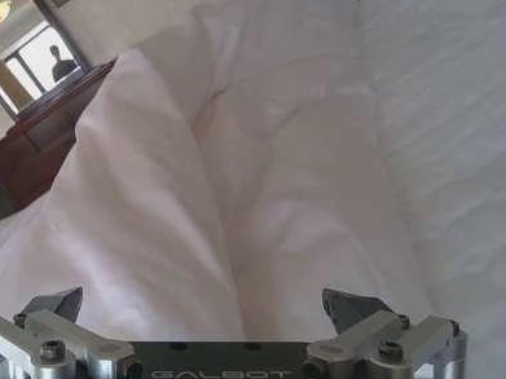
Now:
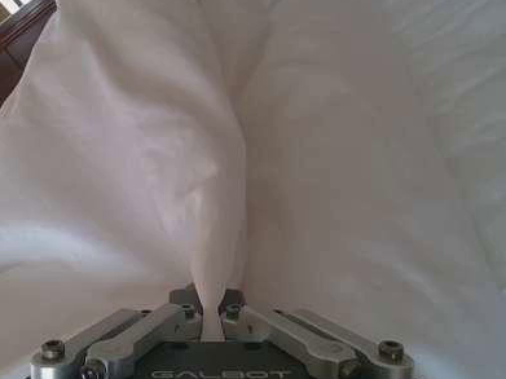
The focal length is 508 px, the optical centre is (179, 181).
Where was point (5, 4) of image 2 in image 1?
[28, 88]
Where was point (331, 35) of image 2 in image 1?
[328, 168]
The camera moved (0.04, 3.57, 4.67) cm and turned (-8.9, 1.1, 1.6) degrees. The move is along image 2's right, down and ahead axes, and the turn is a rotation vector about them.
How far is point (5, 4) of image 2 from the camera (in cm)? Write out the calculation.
Match in image 1: (28, 88)
Lens distortion: small
Corrected for the turn = (28, 88) rotated by (8.9, -1.1, -1.6) degrees = (7, 7)
Shift in y = 7 - 4 = 3 px, too small to triangulate
Depth by eye: about 348.9 cm
